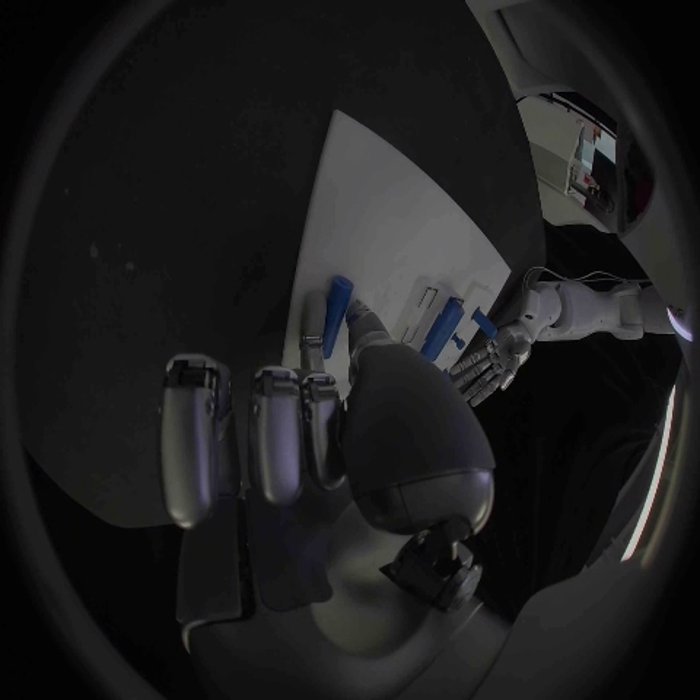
**distance from camera to the surface at (216, 204)? Answer in metres.**
About 0.070 metres.

**Need depth of the surface at (365, 231) from the camera. Answer in metres.**
About 0.121 metres.

**What's the distance to the surface at (175, 264) from the camera position? Answer in metres.**
About 0.073 metres.

